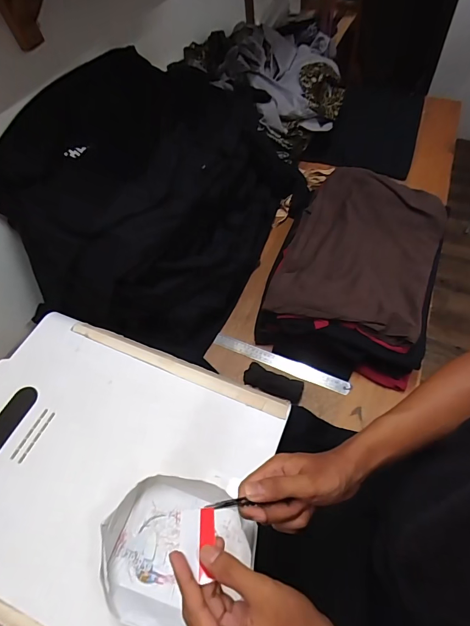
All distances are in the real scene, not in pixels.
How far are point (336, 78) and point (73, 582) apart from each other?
4.901 ft

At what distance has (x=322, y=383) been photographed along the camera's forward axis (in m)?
0.756

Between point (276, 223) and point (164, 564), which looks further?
point (276, 223)

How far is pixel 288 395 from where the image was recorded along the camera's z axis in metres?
0.742

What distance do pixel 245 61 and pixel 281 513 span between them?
1.201 m

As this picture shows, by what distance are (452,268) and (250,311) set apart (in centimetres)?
144.0

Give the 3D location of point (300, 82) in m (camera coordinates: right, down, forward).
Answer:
(0.211, -0.730, 1.074)

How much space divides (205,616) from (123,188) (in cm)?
66.8

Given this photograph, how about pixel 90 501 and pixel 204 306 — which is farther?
pixel 204 306

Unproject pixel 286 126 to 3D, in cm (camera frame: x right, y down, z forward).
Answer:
(16.1, -56.9, 103.7)

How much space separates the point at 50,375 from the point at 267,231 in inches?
25.38

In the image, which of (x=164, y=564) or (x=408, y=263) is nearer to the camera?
(x=164, y=564)

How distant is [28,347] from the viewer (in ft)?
2.213

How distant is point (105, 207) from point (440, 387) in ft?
2.050

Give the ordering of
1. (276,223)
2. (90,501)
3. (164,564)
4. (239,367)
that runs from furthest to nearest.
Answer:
(276,223) > (239,367) > (90,501) > (164,564)

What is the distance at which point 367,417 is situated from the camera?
71.1 centimetres

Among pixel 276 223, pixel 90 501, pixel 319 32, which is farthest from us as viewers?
pixel 319 32

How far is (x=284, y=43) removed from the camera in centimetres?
118.6

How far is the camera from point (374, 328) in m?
0.675

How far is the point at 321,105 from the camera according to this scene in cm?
110.7

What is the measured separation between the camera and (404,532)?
372 millimetres

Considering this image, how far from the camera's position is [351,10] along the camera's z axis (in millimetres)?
1889

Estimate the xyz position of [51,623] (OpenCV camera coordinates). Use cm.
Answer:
(-22.5, 38.5, 46.7)
